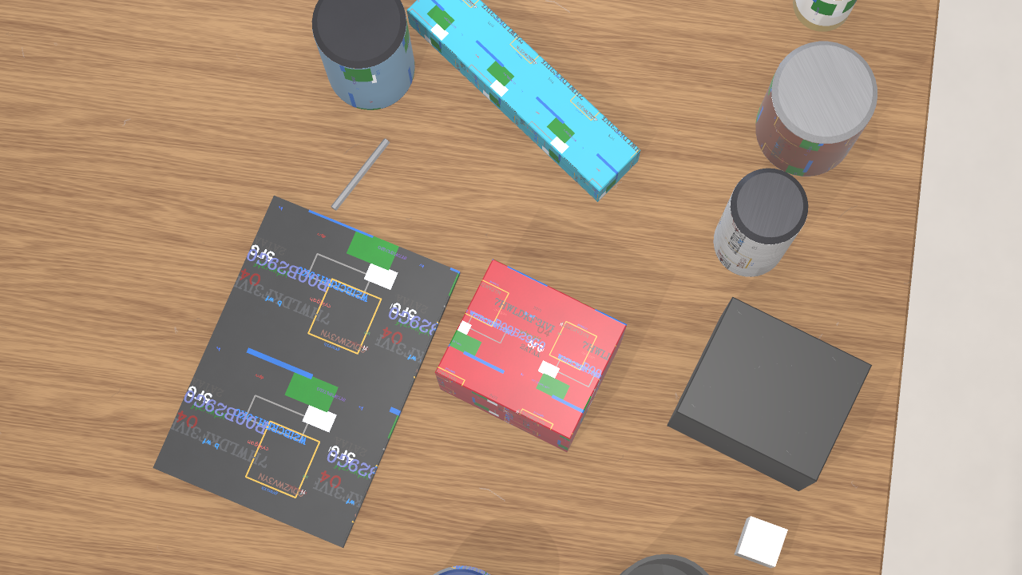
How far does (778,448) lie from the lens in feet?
4.608

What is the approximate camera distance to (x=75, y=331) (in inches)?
59.67

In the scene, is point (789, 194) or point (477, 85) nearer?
point (789, 194)

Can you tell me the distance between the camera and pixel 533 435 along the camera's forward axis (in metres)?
1.498

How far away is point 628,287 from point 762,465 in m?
0.168

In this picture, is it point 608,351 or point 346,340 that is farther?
point 346,340

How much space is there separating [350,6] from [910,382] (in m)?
1.219

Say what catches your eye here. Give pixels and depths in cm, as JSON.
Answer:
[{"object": "book", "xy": [307, 371], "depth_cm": 149.9}, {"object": "cube", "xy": [761, 542], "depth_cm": 145.9}]

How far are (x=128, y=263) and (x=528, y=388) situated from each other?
0.330 meters

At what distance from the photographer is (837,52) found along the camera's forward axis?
4.707 feet

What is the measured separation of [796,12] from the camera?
5.080 ft

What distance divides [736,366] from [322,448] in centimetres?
30.8

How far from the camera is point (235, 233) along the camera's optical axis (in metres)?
1.527

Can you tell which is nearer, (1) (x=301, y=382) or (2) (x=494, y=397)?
(2) (x=494, y=397)

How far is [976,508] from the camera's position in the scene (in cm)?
242.5

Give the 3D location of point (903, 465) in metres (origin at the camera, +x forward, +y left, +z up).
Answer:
(2.434, -0.465, -0.212)

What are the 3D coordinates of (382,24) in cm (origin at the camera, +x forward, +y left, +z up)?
(142.8, 9.0, 18.3)

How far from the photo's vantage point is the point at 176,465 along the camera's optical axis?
148.8 centimetres
